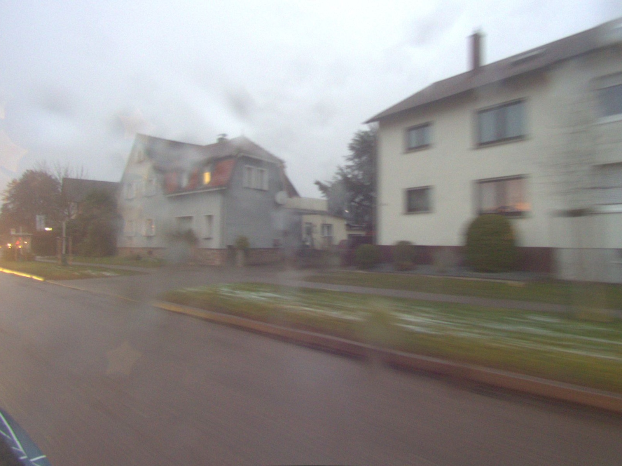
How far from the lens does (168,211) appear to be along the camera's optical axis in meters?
26.9

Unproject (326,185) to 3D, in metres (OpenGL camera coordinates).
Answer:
(1.72, 5.16, -43.47)

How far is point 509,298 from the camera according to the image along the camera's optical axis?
33.4 feet

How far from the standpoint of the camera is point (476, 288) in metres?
11.3

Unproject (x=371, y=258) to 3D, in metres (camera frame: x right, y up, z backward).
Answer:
(2.51, -1.04, -16.08)

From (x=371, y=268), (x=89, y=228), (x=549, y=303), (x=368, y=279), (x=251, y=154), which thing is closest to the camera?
(x=549, y=303)

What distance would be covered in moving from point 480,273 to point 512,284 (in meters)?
1.82

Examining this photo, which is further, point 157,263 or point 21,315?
point 157,263

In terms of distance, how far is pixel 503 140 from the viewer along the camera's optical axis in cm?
1457

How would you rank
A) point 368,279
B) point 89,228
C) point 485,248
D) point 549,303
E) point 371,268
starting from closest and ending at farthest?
point 549,303
point 485,248
point 368,279
point 371,268
point 89,228

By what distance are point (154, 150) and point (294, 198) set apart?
11.3 metres

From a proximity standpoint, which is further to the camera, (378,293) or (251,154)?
(251,154)

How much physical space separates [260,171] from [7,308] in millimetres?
18006

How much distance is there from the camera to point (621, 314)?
21.6ft

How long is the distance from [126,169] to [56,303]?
2366cm

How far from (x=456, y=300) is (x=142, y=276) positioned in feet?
43.4

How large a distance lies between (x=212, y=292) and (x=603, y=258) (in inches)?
467

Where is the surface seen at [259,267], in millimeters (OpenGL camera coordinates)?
(-2975, -1965, -22681)

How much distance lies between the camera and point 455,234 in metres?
15.9

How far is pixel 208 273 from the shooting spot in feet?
60.5

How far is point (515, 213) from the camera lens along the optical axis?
1413cm

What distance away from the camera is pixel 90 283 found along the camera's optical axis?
14771 mm

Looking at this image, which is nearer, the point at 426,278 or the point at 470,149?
the point at 426,278
